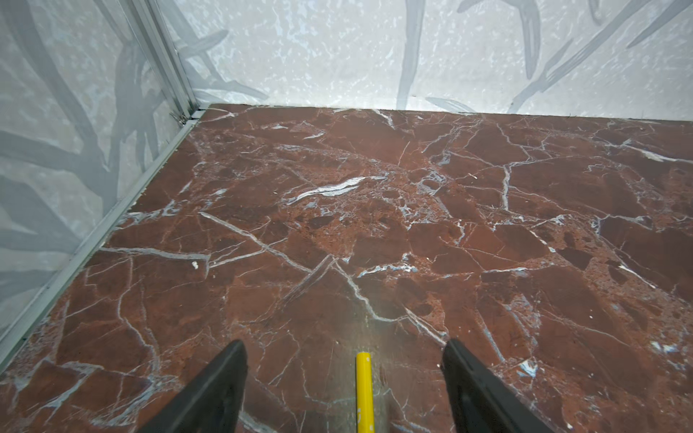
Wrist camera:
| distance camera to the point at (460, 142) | 36 centimetres. |
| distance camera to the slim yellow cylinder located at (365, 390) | 16 centimetres. |
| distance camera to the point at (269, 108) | 40 centimetres. |
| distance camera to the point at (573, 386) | 17 centimetres. |
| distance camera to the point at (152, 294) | 20 centimetres. |
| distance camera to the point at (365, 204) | 27 centimetres. |
